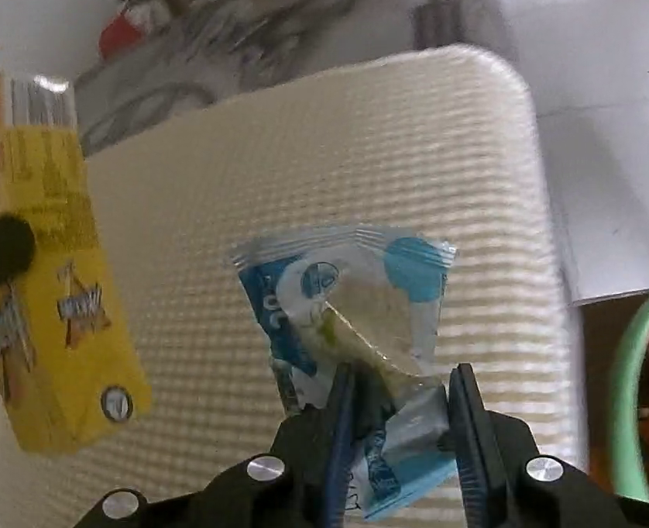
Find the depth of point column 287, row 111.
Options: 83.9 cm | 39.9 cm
39.9 cm
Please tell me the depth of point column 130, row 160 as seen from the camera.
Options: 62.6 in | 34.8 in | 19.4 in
19.4 in
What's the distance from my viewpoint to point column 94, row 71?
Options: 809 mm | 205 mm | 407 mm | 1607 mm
809 mm
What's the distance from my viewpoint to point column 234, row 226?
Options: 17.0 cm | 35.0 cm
35.0 cm
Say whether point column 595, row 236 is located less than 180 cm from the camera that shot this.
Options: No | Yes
Yes
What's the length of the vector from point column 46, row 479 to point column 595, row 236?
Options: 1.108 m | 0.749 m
1.108 m
